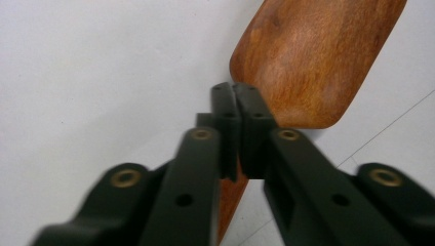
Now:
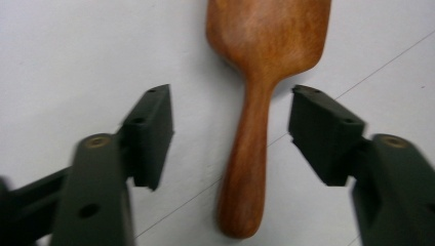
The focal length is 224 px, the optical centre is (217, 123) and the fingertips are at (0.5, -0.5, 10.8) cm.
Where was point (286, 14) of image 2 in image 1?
[312, 68]
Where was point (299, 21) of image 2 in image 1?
[323, 78]
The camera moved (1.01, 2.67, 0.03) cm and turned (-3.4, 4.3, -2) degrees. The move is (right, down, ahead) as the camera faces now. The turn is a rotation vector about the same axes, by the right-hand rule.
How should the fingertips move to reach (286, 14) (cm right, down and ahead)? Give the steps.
In image 1: (312, 68)
Lens distortion: small
Corrected for the turn = (312, 68) rotated by (3.4, -4.3, 2) degrees = (296, 59)
Parallax in y = 59 - 14 = 45 px
Pixels from centre = 59 - 123 = -64 px
Depth = (focal length * move down - pixels from centre * move ahead) / parallax = (224 * 2.67 - (-64) * 0.03) / 45 = (598.08 - (-1.92)) / 45 = 600 / 45 = 13.3 cm
Right of the camera = (x - centre x) * depth / focal length = (286 - 217) * 13.3 / 224 = 4.1 cm
Down from the camera = (y - centre y) * depth / focal length = (14 - 123) * 13.3 / 224 = -6.5 cm
From the fingertips = (right, down, depth) - fingertips = (4.1, -6.5, 13.3) - (0.5, -0.5, 10.8) = (3.6, -6.0, 2.5) cm
Is that point where the fingertips would close? no
